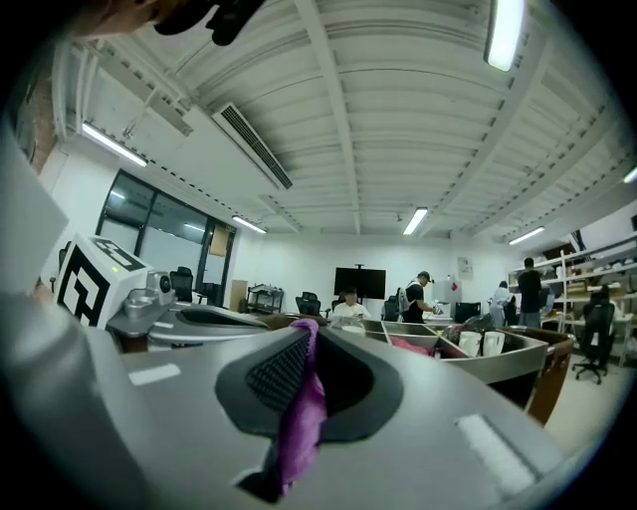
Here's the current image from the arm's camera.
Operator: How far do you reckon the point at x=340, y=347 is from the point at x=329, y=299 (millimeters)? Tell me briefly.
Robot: The straight-line distance between the point at x=340, y=347 and the point at x=329, y=299 is 3706 millimeters.
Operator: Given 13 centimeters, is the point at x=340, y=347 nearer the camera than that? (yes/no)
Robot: yes
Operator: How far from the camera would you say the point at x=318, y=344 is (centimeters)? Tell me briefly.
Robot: Along the camera's viewing axis, the point at x=318, y=344 is 9.5 centimeters out.
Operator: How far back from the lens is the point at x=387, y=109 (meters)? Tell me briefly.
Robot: The distance between the lens and the point at x=387, y=109 is 1.258 meters.
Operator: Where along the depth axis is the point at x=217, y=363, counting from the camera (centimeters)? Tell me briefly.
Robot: The point at x=217, y=363 has a depth from the camera of 4.8 centimeters.
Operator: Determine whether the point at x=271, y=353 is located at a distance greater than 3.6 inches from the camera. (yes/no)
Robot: no
